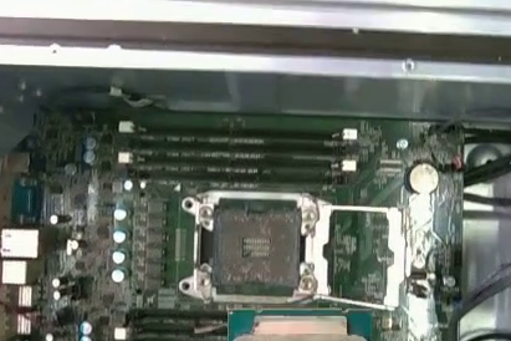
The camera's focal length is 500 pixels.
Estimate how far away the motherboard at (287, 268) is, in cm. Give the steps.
Real span ≈ 28.4 cm
Opposite edges: (44, 268), (458, 268)
Span in pixels = 458 − 44 = 414 px
Depth = focal length × real span ÷ span in pixels = 500 × 28.4 ÷ 414 = 34.3 cm
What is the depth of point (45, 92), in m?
0.29
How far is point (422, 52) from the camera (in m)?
0.19
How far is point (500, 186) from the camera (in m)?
0.36
